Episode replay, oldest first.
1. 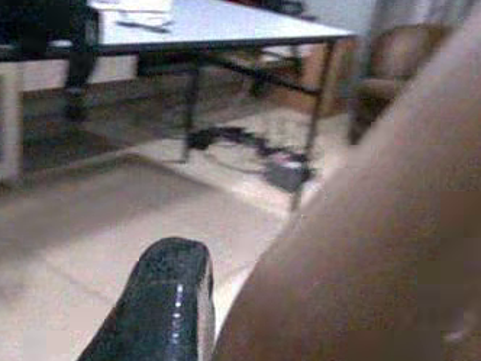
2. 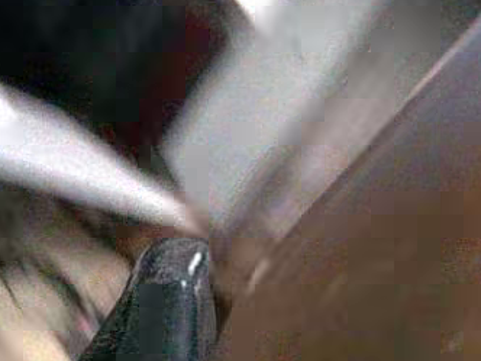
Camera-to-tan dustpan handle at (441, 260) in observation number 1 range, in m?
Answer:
0.063
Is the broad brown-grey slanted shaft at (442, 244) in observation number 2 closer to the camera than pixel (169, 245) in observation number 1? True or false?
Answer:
True.
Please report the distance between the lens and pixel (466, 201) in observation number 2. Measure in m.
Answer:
0.066
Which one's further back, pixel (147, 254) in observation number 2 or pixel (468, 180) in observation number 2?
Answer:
pixel (147, 254) in observation number 2
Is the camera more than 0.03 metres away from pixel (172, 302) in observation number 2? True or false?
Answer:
True.
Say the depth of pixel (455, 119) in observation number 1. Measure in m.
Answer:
0.065
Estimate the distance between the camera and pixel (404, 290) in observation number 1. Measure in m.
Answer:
0.065
